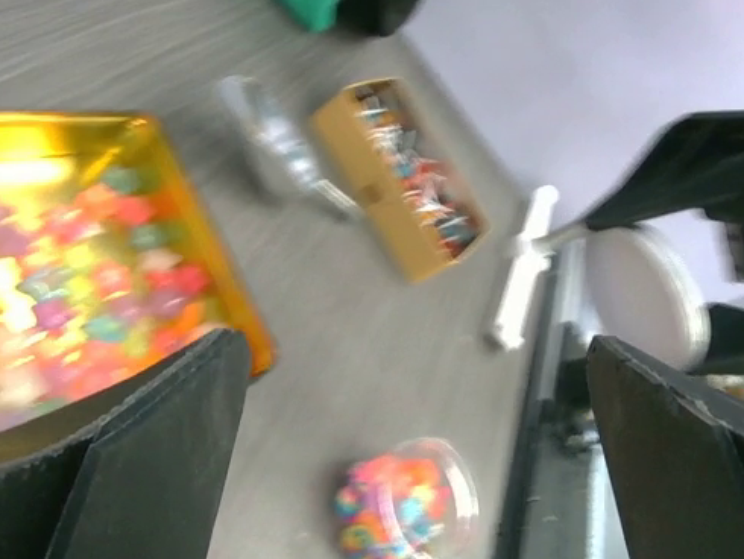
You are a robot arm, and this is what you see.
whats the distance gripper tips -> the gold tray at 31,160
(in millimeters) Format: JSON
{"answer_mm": 293}
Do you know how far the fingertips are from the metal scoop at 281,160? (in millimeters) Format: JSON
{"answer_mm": 312}
